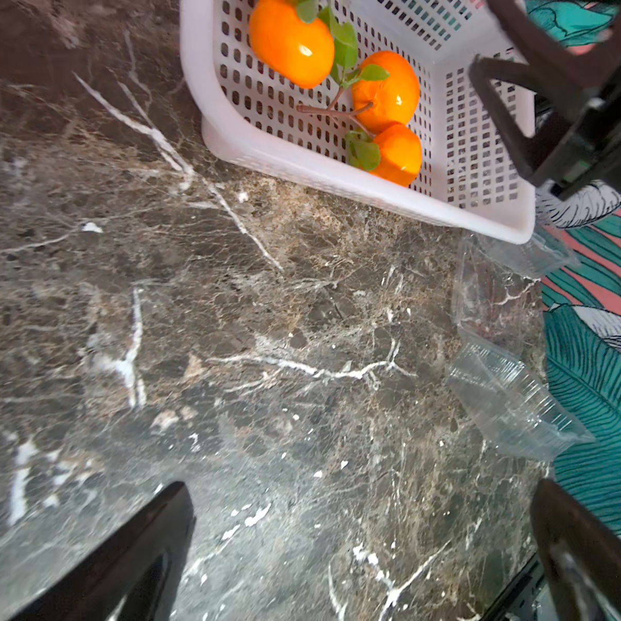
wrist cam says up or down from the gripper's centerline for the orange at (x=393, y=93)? Up, as the camera sees it.
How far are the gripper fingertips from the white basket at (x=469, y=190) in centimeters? roughly 38.1 centimeters
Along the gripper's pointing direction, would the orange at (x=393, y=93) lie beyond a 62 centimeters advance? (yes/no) no
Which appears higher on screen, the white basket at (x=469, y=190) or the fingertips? The white basket at (x=469, y=190) is higher in the frame.
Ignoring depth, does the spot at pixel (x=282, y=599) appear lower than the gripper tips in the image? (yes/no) Yes.
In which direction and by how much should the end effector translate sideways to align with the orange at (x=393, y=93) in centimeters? Looks like 3.0 centimeters right.
